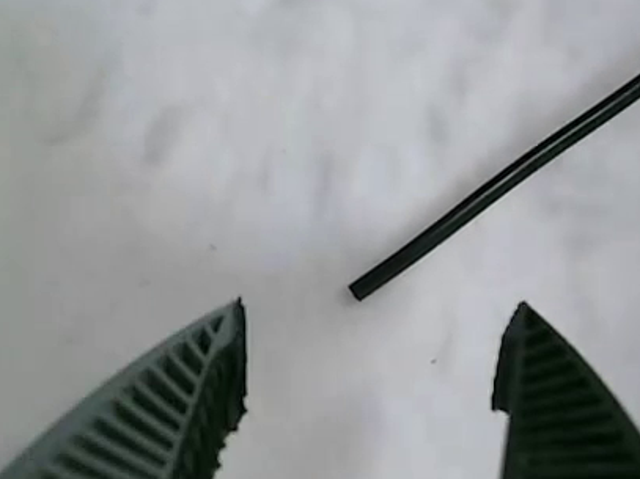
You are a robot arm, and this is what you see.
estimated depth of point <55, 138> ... 15 cm.
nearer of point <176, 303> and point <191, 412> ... Point <191, 412>.
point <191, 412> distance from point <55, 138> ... 8 cm.
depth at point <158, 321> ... 15 cm.
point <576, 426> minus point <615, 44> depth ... -4 cm.
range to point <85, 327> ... 15 cm.
